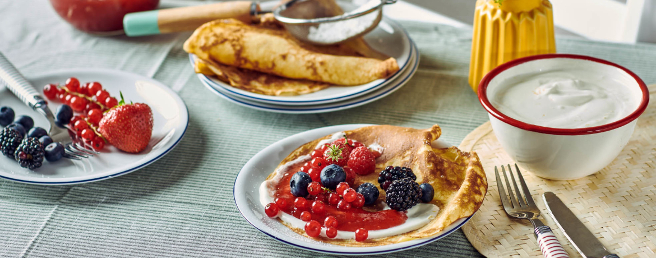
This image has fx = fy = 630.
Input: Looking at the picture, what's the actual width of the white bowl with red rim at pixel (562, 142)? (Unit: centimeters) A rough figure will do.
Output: The physical width of the white bowl with red rim at pixel (562, 142) comes out to 12 cm.
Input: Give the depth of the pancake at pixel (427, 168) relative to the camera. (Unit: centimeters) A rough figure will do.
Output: The camera sees the pancake at pixel (427, 168) at a depth of 55 cm.
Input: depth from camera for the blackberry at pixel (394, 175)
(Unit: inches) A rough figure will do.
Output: The distance from the camera to the blackberry at pixel (394, 175) is 21 in.
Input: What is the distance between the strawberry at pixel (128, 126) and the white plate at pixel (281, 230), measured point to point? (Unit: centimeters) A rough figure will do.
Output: The strawberry at pixel (128, 126) and the white plate at pixel (281, 230) are 21 cm apart.
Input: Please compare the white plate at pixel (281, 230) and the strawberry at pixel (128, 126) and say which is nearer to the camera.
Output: Of the two, the white plate at pixel (281, 230) and the strawberry at pixel (128, 126), the one nearest the camera is the white plate.
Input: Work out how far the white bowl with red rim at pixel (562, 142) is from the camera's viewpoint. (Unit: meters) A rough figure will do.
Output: Seen from the camera, the white bowl with red rim at pixel (562, 142) lies at a depth of 0.51 m.
